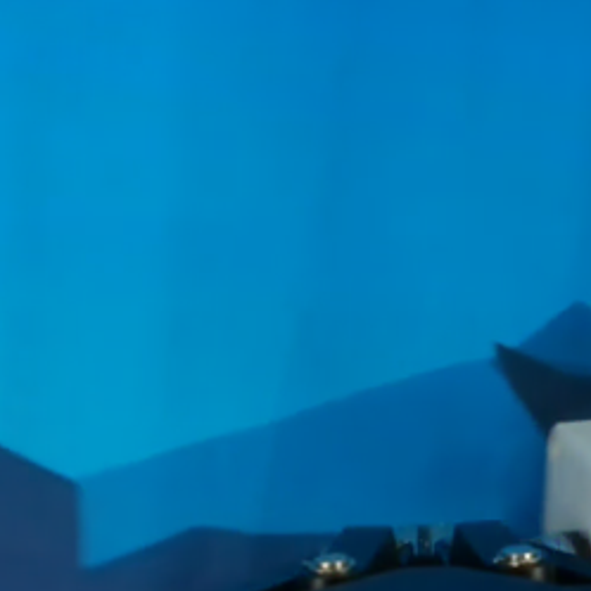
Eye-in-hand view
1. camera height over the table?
303 millimetres
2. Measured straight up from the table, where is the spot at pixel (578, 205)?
0 millimetres
